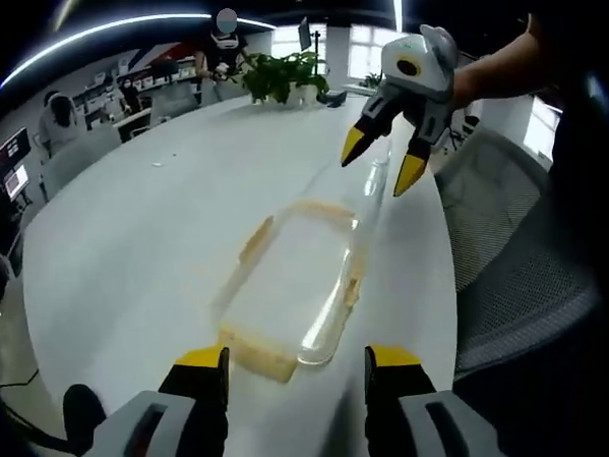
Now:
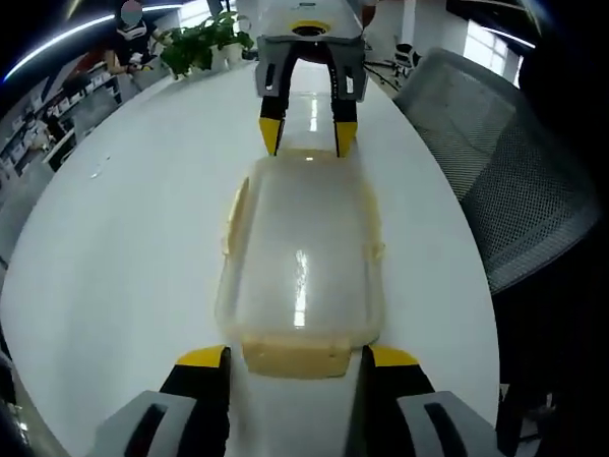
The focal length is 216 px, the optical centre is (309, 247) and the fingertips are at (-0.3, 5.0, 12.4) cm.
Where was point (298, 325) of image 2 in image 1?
[265, 330]
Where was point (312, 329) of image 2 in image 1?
[273, 336]
